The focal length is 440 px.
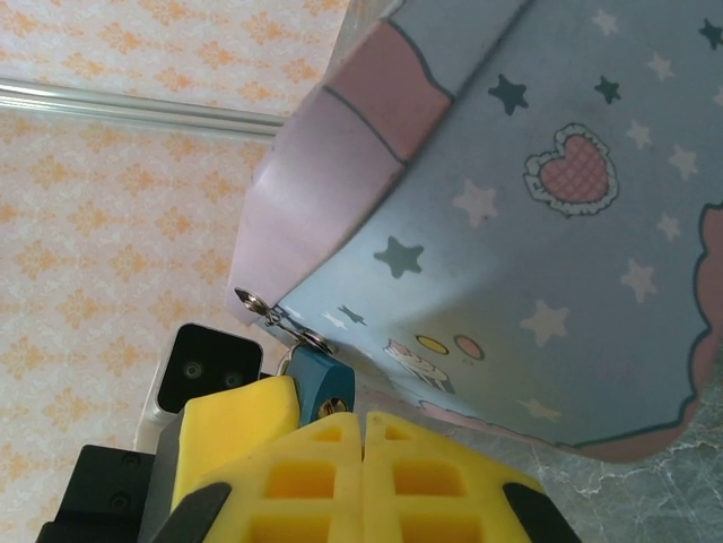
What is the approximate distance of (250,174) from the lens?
2.577ft

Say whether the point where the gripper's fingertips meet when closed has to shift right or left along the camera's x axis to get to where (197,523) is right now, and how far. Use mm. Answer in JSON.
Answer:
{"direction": "left", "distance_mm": 22}

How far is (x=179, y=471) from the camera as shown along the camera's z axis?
0.362 feet

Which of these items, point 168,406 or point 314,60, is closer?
point 168,406

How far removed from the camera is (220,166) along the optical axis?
772 mm

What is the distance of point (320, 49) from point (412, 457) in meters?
0.666

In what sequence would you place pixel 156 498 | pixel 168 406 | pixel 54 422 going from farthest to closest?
pixel 54 422, pixel 168 406, pixel 156 498

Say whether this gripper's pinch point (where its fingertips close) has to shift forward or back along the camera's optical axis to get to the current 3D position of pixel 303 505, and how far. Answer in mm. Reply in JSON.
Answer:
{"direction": "back", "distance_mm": 34}

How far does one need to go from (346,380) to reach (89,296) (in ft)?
2.249

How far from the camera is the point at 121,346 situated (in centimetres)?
65.6

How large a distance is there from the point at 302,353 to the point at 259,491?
6.3 cm

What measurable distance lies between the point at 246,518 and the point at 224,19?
65.8 cm

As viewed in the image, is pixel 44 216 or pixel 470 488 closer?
pixel 470 488

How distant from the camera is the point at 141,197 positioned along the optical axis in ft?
2.356

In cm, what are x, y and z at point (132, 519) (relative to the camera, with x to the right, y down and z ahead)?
(-7.6, 8.2, 14.3)

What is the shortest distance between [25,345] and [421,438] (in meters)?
0.736

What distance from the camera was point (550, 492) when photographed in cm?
18.9

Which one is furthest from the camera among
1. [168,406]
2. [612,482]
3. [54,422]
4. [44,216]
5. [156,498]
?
[44,216]

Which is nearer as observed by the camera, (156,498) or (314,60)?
(156,498)

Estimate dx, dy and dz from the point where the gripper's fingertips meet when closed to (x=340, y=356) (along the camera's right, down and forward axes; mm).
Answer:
(-7, -11, 29)

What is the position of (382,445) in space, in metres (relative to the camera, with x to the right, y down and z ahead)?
(0.003, 0.030, 0.075)

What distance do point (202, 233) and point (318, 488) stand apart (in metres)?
0.718

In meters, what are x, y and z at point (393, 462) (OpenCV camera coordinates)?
(0.004, 0.031, 0.071)

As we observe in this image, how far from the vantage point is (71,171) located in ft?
2.279

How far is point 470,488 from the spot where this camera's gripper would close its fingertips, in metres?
0.033

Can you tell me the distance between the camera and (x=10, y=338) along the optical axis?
0.616m

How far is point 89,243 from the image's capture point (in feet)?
2.222
